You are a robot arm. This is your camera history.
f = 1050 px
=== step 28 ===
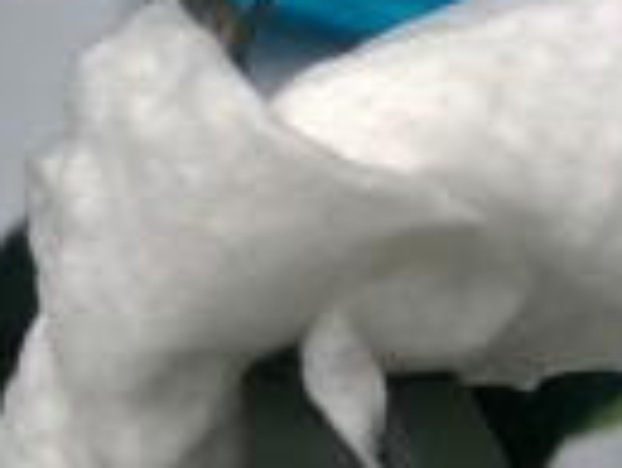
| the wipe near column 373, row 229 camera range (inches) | 3 |
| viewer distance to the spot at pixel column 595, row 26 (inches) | 4 |
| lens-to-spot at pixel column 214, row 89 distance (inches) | 3 |
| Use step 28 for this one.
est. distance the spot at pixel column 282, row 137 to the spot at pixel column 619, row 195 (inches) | 1 |
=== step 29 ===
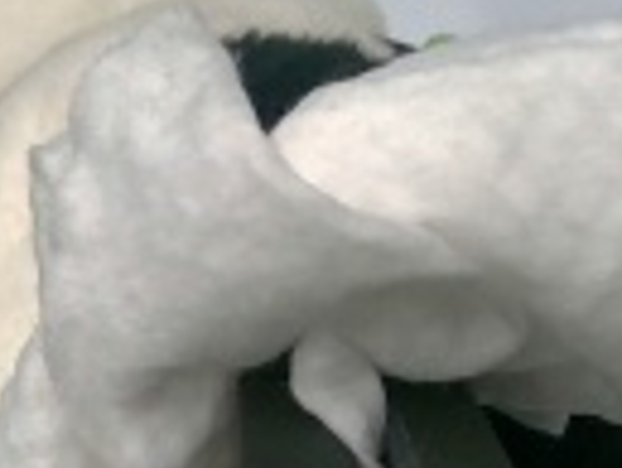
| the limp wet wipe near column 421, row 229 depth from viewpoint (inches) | 3 |
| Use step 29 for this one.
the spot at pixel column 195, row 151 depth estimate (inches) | 3 |
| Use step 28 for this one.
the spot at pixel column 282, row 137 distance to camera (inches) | 3 |
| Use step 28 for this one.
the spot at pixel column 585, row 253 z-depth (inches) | 4 |
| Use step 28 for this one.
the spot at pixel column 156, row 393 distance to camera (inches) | 4 |
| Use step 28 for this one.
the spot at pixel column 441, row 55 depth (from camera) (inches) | 4 |
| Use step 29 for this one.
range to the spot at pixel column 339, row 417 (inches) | 4 |
